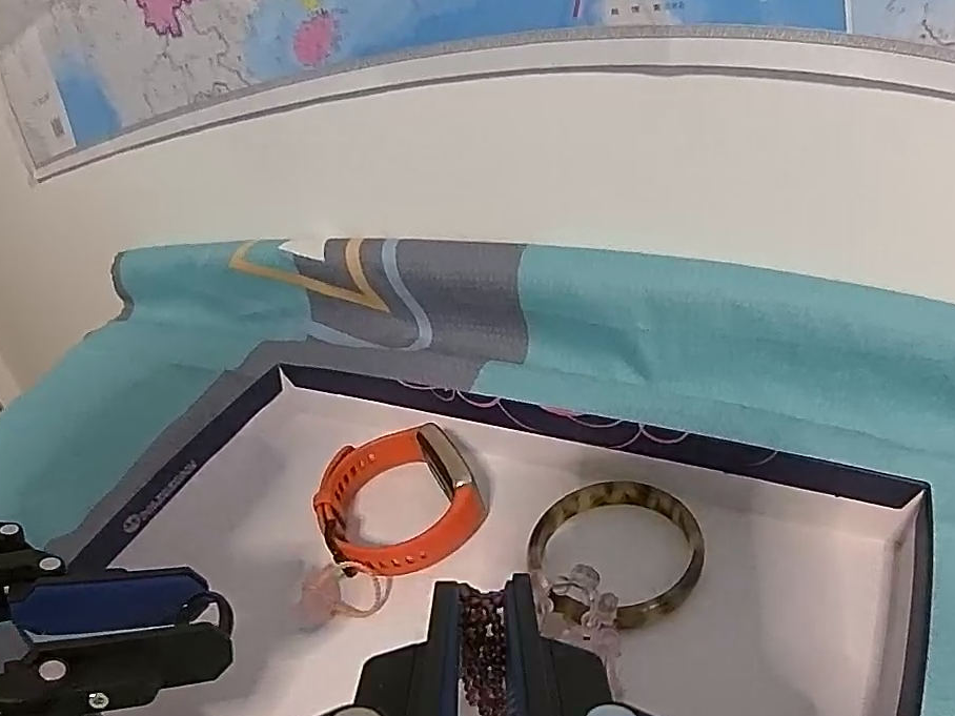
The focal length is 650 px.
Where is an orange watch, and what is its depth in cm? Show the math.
Pixel: (428, 447)
Opposite edges: (321, 527), (474, 480)
Apparent size = sqrt((474 - 321)**2 + (527 - 480)**2) = 160 px
True size ~ 6.1 cm
Depth = focal length * true size / apparent size = 650 * 6.1 / 160 = 24.8 cm
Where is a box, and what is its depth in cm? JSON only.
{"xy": [796, 646], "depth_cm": 17.9}
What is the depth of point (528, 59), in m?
0.265
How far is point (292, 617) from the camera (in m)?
0.230
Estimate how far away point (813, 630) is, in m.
0.182
